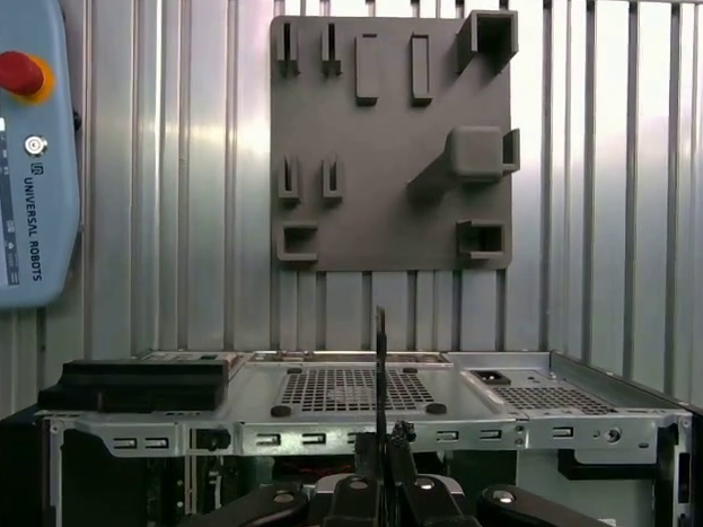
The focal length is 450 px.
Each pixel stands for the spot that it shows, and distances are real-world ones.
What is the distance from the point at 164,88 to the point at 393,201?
0.713 feet

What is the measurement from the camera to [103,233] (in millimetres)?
377

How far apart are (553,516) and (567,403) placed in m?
0.220

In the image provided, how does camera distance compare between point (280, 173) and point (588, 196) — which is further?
point (588, 196)

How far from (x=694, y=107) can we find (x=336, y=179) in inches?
13.20

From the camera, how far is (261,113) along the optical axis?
382mm

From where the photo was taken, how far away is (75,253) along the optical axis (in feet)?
1.233

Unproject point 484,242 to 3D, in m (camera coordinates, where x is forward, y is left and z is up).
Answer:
(0.374, -0.111, 0.018)

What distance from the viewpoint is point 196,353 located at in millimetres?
367

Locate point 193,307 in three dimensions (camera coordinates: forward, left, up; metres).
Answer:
(0.381, 0.135, -0.038)

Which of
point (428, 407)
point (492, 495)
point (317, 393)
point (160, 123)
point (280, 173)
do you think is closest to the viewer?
point (492, 495)

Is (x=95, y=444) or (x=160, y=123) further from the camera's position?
(x=160, y=123)

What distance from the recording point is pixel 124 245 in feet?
1.240

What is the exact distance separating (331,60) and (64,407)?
0.996 ft

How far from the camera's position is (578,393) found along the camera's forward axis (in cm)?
31.5

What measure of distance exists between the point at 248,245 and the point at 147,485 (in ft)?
0.708

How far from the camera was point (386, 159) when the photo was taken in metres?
0.382

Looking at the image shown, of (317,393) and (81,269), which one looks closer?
(317,393)

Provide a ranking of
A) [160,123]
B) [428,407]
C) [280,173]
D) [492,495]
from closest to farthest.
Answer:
[492,495] < [428,407] < [280,173] < [160,123]

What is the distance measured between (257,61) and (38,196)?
205mm

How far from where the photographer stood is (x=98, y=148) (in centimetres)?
37.6

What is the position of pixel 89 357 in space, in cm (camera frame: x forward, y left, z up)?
(37.7, 22.2, -8.0)

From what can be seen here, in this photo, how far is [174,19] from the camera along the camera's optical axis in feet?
1.245
